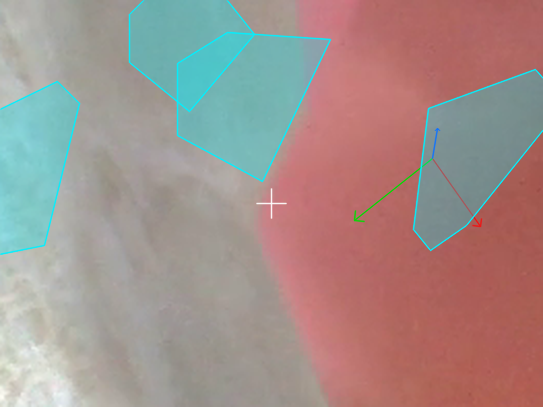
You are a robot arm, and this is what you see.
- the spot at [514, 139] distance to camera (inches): 3
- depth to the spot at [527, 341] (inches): 3
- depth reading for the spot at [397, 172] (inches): 3
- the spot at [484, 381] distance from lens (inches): 3
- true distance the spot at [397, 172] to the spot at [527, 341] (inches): 1
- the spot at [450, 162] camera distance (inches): 3
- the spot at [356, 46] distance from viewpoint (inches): 4
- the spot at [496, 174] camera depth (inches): 3
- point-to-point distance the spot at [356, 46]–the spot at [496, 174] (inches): 1
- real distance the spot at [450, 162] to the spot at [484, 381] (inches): 1
